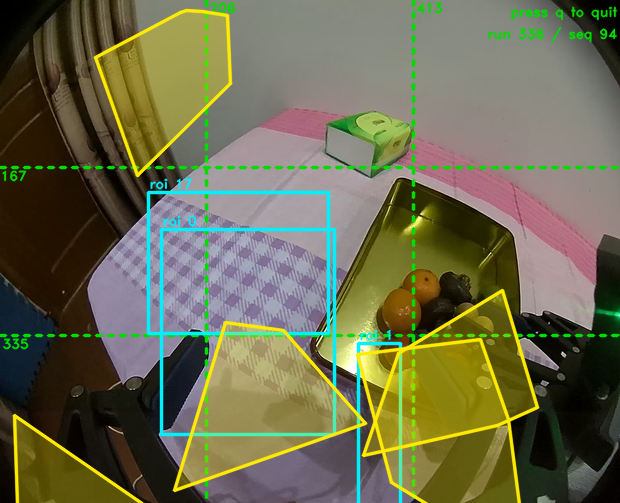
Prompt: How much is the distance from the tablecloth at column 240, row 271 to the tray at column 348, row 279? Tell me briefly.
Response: 0.117 m

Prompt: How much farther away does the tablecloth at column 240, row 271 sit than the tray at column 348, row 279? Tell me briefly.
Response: by 0.055 m

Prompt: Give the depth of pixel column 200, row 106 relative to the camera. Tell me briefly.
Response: Close to 0.630 m.

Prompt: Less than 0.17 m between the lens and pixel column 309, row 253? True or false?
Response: False

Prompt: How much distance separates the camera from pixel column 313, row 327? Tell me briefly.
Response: About 0.212 m from the camera.

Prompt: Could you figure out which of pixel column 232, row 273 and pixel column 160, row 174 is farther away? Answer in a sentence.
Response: That's pixel column 160, row 174.

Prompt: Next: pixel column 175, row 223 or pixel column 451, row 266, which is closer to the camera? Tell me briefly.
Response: Pixel column 451, row 266, it seems.

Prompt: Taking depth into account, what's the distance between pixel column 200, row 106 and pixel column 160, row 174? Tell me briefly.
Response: About 0.458 m, straight-line.

